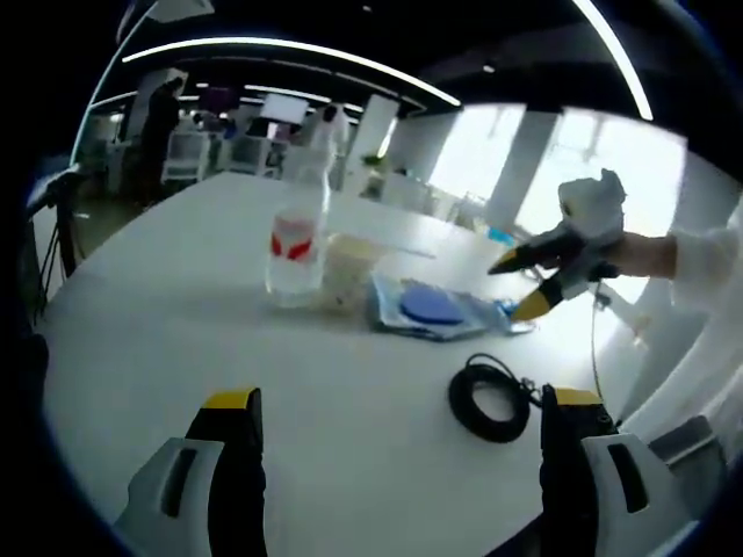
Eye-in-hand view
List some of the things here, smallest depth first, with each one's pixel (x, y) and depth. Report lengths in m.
1. clear plastic bottle: [295, 263], 0.240 m
2. beige cup: [350, 260], 0.257 m
3. black cable coil: [481, 369], 0.275 m
4. white office chair: [295, 157], 1.322 m
5. white office chair: [402, 192], 1.676 m
6. blue plastic packet: [495, 234], 1.864 m
7. white office chair: [249, 154], 1.970 m
8. computer monitor: [258, 127], 2.177 m
9. computer monitor: [275, 107], 2.271 m

